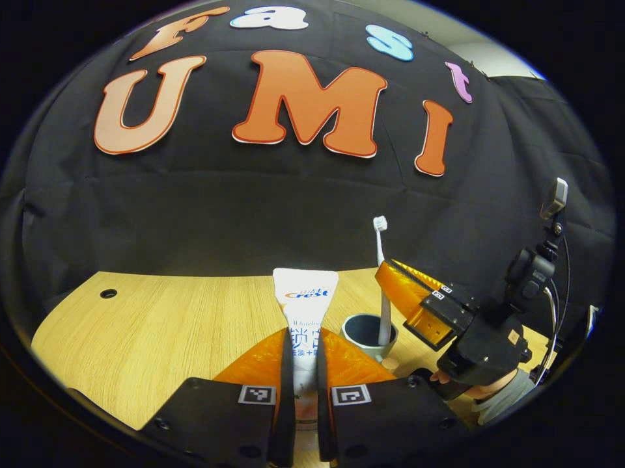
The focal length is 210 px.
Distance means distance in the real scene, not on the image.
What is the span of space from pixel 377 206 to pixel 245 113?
0.50m

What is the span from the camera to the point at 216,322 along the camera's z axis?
1.186 ft

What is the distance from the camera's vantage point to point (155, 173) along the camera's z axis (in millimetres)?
383

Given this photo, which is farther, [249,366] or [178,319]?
[178,319]

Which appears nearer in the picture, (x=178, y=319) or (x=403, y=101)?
(x=178, y=319)

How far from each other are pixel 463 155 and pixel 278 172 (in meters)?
0.81

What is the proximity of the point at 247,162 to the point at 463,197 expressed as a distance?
35.76 inches

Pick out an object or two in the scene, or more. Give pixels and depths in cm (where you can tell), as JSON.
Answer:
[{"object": "white toothpaste tube", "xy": [305, 296], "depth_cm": 13.8}, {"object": "white toothbrush", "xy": [381, 259]}, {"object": "wooden desk", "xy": [159, 331], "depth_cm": 27.9}, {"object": "blue-grey cup", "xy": [359, 333]}]

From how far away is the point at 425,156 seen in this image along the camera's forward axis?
612mm

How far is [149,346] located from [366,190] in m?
0.71

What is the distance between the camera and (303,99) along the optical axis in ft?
1.37

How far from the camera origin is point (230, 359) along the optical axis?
267 mm

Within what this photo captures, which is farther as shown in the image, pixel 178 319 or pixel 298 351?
pixel 178 319

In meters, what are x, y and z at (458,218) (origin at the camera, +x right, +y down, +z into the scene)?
(0.679, -0.082, 0.787)

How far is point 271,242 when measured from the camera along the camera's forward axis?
57.1 cm

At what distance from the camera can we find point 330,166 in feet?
1.75

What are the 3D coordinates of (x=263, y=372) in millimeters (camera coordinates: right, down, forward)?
(-22, 76, 76)

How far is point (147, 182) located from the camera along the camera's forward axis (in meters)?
0.38
